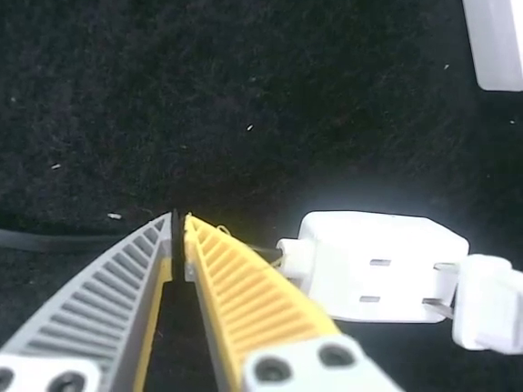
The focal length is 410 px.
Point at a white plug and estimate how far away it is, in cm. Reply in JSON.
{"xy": [487, 303], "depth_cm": 10.4}
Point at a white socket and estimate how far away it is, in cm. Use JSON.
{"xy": [377, 267], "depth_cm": 11.3}
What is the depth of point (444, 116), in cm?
12.7
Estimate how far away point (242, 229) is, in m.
0.123
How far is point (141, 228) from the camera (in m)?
0.114
